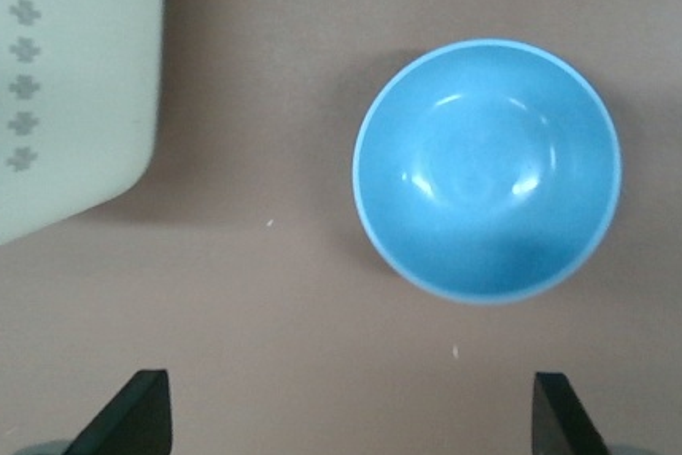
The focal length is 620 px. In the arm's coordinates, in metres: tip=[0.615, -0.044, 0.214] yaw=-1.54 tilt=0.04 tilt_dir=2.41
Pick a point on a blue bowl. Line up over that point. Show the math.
Blue bowl: pixel (488, 153)
Where the gripper would land: (383, 237)
Gap right in the image ~ 0.061 m
Gap up in the image ~ 0.052 m
Image right, in the arm's axes = (cos(yaw), sin(yaw)) = (cos(-1.54), sin(-1.54)) = (0.031, -1.000)
Image up, in the arm's axes = (-sin(yaw), cos(yaw)) = (1.000, 0.031)
Move = gap right * image right + gap up * image up = 0.061 * (0.031, -1.000) + 0.052 * (1.000, 0.031) = (0.054, -0.059) m
Goal = tip + move = (0.615, -0.044) + (0.054, -0.059) = (0.669, -0.103) m
Length of the move = sqrt(0.054**2 + (-0.059)**2) = 0.080 m
Lined up already (within 0.02 m)? 0.080 >= 0.02, so no
